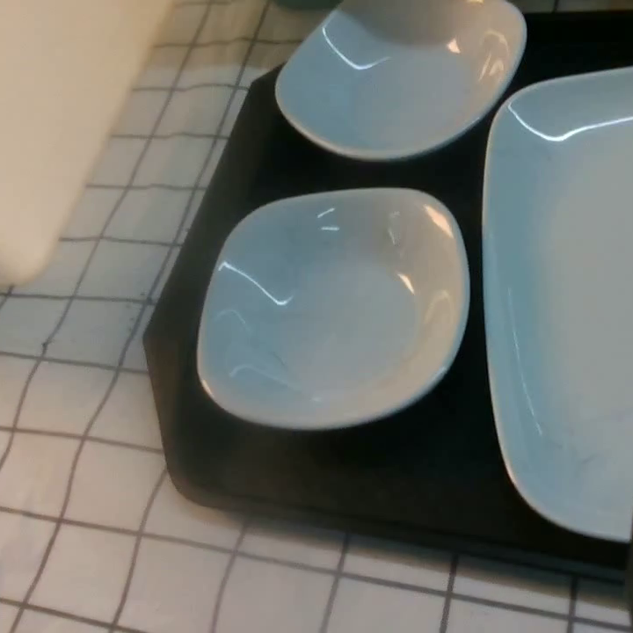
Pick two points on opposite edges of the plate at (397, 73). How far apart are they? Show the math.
Actual size ≈ 12.8 cm
Edge pixels: (278, 80), (509, 80)
Size in pixels = 509 - 278 = 231 px
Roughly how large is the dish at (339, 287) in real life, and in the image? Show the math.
Actual size ≈ 12.7 cm
Edge pixels: (204, 309), (468, 309)
Size in pixels = 468 - 204 = 264 px
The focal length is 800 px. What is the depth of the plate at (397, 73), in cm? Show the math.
Distance = focal length × actual size / size in pixels = 800 × 12.8 / 231 = 44.3 cm
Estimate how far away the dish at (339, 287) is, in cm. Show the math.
Distance = focal length × actual size / size in pixels = 800 × 12.7 / 264 = 38.5 cm
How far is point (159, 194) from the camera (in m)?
0.476
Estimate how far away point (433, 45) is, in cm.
47.4
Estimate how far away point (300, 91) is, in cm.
44.8
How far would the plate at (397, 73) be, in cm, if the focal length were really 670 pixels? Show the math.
Distance = focal length × actual size / size in pixels = 670 × 12.8 / 231 = 37.1 cm
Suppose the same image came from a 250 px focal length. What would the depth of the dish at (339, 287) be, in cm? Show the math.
Distance = focal length × actual size / size in pixels = 250 × 12.7 / 264 = 12.0 cm
